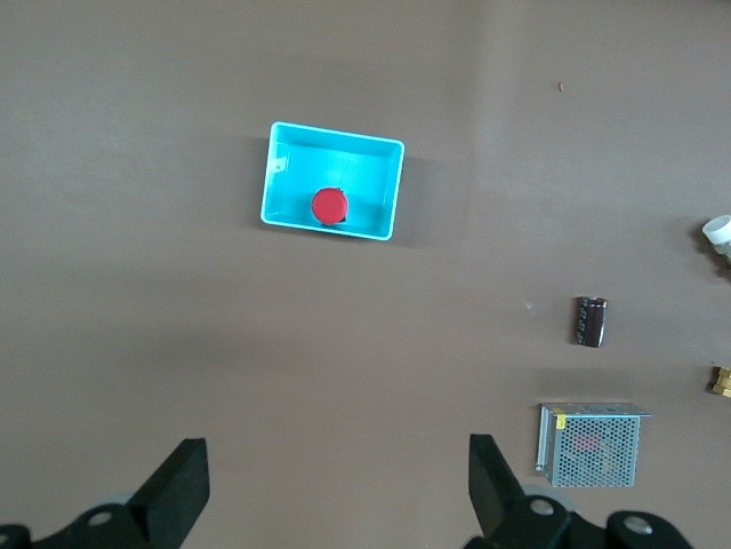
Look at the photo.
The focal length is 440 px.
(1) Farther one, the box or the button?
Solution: box
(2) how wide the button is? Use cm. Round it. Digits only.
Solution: 4
